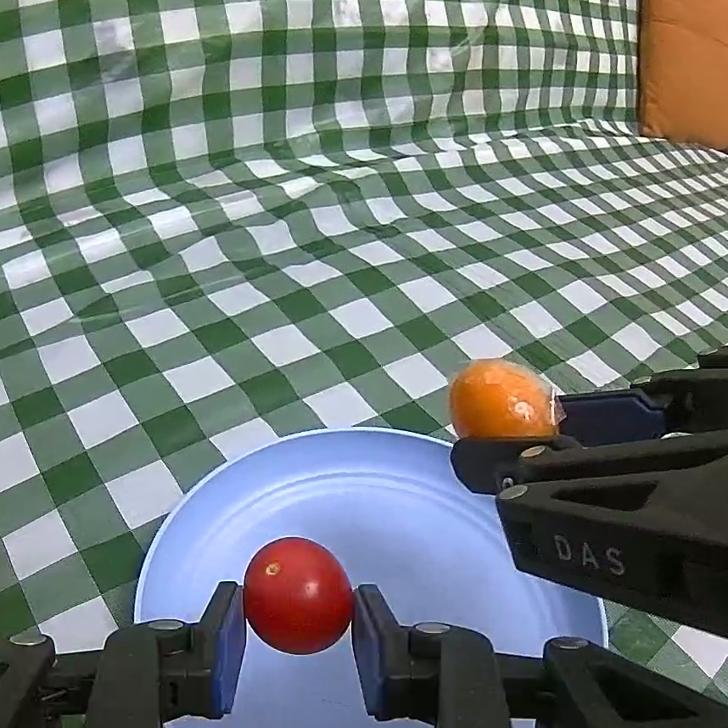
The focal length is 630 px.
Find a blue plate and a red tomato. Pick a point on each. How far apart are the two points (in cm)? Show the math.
Blue plate: pixel (383, 497), depth ≈ 31.3 cm
Red tomato: pixel (298, 593), depth ≈ 14.7 cm
Gap across the image ≈ 4.2 cm
Depth gap = 31.3 - 14.7 = 16.6 cm
Total distance = sqrt(gap across the image^2 + depth gap^2) = sqrt(4.2^2 + 16.6^2) = 17.1 cm
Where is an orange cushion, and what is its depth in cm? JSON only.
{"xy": [712, 26], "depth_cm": 73.5}
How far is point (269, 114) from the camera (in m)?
0.561
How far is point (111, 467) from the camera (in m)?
0.321
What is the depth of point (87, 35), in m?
0.425
